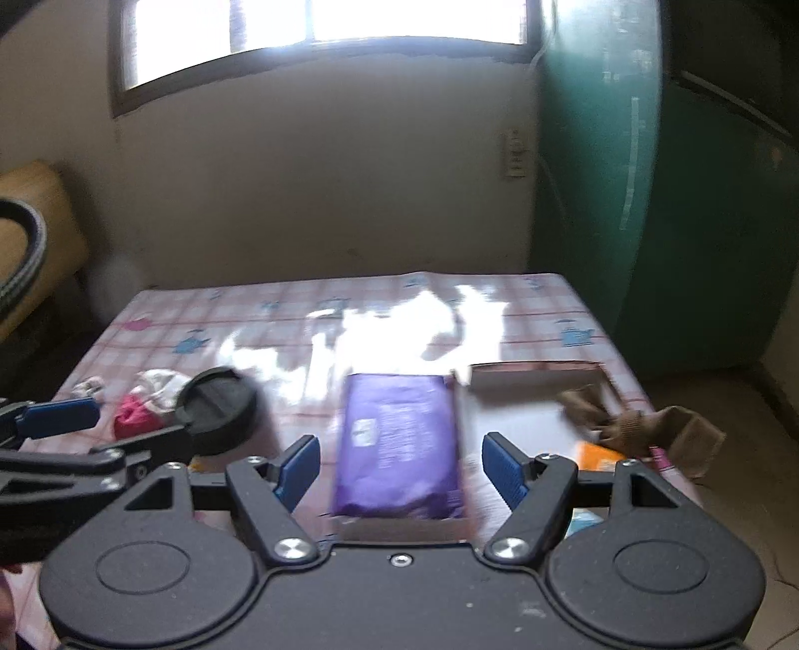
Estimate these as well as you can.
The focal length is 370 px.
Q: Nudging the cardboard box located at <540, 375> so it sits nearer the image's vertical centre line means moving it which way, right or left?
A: left
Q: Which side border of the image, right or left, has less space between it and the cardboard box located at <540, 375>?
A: right
